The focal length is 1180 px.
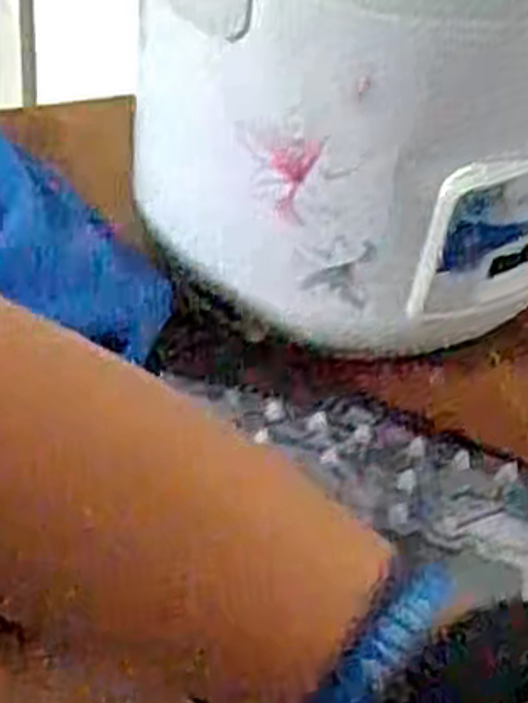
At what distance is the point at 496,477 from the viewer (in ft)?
1.55

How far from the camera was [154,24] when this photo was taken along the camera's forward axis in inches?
18.70

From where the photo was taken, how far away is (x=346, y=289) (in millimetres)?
480

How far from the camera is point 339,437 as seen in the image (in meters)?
0.48

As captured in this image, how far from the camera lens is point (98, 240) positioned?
1.705 ft

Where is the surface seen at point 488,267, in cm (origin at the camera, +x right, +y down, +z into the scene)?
(9.1, -3.4, 48.4)

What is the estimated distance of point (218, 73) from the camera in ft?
1.52

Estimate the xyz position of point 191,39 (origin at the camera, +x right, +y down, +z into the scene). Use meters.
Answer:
(-0.028, -0.121, 0.466)

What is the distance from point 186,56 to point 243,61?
3.4 cm

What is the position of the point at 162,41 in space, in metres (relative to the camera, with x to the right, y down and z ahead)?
(-0.040, -0.123, 0.480)

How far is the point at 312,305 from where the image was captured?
0.49 meters

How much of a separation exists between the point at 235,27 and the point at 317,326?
0.417ft

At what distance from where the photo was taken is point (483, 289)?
1.640 feet

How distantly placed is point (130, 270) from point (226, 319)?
0.05 metres

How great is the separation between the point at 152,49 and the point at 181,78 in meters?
0.02

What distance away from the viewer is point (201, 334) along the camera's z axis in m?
0.53
